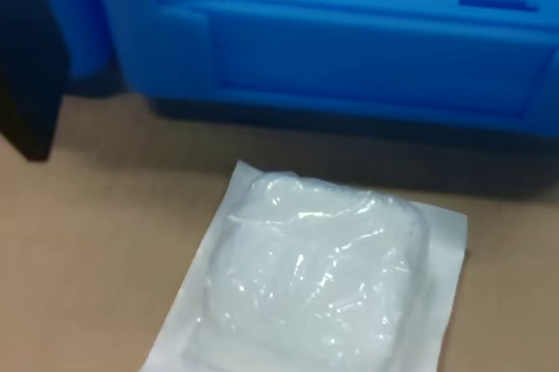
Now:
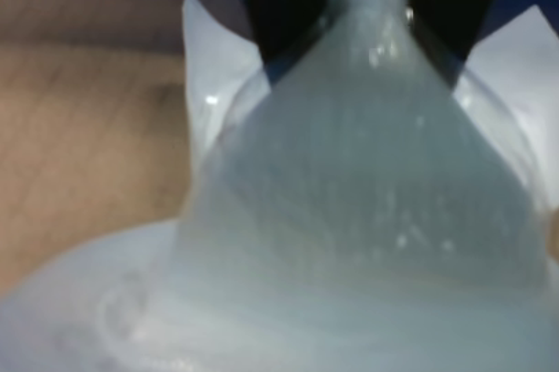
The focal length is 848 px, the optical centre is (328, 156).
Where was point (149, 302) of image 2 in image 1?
[226, 348]
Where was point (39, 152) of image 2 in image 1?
[150, 246]
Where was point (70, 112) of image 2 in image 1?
[164, 218]
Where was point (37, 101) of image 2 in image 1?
[144, 211]
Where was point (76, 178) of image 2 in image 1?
[173, 263]
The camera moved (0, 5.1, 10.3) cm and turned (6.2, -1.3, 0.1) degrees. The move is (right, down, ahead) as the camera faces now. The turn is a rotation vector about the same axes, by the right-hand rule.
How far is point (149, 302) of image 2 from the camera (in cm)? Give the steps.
Same point in image 1: (226, 348)
Lens distortion: small
Without the rotation = (226, 348) rotated by (-6.2, 1.3, -0.1) degrees = (243, 447)
Disparity in y = 447 - 302 = 145 px
Pixels from centre = 447 - 156 = 291 px
Depth = (focal length × move down - pixels from centre × move ahead) / disparity = (848 × 5.1 - 291 × 10.3) / 145 = (4324.8 - 2997.3) / 145 = 1327.5 / 145 = 9.2 cm
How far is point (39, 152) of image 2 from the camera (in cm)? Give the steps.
Same point in image 1: (150, 246)
Lens distortion: small
Without the rotation = (150, 246) rotated by (-6.2, 1.3, -0.1) degrees = (167, 340)
Disparity in y = 340 - 152 = 188 px
Pixels from centre = 340 - 156 = 184 px
Depth = (focal length × move down - pixels from centre × move ahead) / disparity = (848 × 5.1 - 184 × 10.3) / 188 = (4324.8 - 1895.2) / 188 = 2429.6 / 188 = 12.9 cm
